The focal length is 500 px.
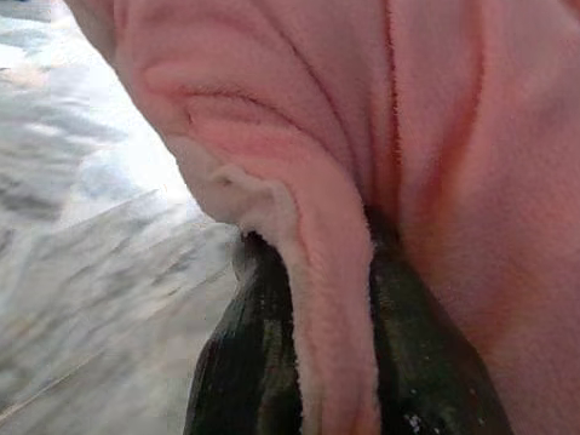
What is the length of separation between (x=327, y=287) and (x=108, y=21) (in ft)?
0.338

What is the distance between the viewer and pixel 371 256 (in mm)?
67

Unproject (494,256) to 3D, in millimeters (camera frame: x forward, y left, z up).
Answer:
(84, -35, -7)

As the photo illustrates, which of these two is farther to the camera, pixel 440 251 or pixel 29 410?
pixel 29 410

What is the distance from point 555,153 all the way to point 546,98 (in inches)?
0.46

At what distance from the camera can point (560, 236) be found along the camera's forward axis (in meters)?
0.082

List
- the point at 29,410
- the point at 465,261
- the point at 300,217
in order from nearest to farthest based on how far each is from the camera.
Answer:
the point at 300,217
the point at 465,261
the point at 29,410

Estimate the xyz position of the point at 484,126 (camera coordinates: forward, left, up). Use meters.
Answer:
(0.091, -0.036, 0.017)

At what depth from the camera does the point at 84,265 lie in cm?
108.0

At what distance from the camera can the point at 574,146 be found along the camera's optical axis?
88 mm

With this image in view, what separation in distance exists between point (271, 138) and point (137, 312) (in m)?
1.025

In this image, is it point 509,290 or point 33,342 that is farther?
point 33,342

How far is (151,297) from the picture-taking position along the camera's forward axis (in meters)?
1.074

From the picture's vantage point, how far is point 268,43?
0.092 meters

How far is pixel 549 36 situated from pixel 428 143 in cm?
3.6

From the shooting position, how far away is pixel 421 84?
0.308ft

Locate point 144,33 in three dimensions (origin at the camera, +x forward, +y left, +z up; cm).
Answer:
(10.7, 3.2, 4.1)

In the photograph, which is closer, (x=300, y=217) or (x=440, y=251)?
(x=300, y=217)

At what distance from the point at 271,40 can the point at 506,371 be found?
0.231 feet

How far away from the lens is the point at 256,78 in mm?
88

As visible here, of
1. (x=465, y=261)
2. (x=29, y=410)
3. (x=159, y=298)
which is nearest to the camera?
(x=465, y=261)

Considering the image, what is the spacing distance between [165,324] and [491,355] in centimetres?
101.6

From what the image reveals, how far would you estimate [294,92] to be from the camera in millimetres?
88
